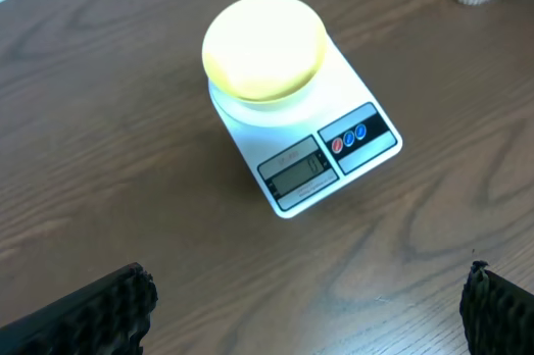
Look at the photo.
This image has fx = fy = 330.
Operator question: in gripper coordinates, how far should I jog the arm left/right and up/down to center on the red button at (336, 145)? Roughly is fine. 1 in right and 2 in down
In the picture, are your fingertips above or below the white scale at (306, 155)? below
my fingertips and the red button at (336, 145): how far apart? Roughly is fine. 10 in
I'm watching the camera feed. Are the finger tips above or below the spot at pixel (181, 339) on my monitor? above
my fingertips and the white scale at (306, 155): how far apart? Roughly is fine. 10 in
